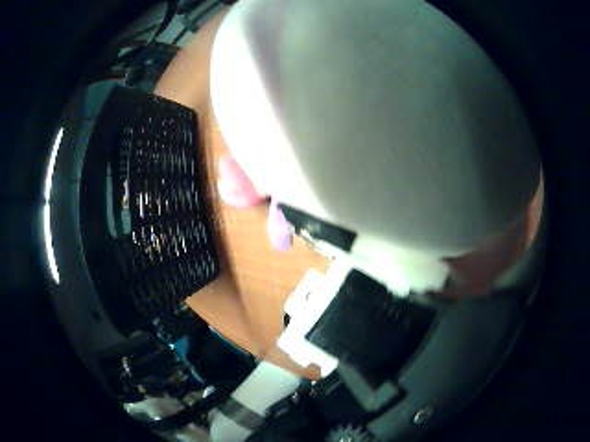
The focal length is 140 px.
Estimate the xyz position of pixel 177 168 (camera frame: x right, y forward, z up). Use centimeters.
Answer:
(-12.6, 12.0, 5.4)

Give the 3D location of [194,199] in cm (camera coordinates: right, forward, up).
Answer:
(-11.2, 13.8, 2.0)

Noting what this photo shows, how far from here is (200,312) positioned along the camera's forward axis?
252mm

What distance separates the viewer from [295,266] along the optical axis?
0.350 feet

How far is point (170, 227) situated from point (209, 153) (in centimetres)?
9.1

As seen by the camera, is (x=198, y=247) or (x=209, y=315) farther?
(x=209, y=315)

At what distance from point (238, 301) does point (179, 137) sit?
0.714 ft

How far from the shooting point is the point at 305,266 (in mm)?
103

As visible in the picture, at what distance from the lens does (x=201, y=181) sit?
0.486ft

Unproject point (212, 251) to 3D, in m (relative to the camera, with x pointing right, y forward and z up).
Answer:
(-0.096, 0.151, -0.042)

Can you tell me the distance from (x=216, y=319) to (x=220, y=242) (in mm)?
195

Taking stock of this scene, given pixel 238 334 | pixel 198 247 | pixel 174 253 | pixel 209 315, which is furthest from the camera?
pixel 209 315

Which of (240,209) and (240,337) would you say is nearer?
(240,209)

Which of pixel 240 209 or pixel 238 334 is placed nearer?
pixel 240 209

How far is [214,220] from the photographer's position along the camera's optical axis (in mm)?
146

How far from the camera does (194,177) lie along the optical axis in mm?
141

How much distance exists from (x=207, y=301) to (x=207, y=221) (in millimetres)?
169

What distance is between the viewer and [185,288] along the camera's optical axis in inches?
4.33

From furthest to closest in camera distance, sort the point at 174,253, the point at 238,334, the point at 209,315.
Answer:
1. the point at 209,315
2. the point at 238,334
3. the point at 174,253

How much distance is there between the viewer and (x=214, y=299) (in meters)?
0.188

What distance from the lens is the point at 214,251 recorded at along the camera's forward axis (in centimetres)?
15.4

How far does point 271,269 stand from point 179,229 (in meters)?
0.102

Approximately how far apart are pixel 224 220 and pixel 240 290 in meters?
0.085
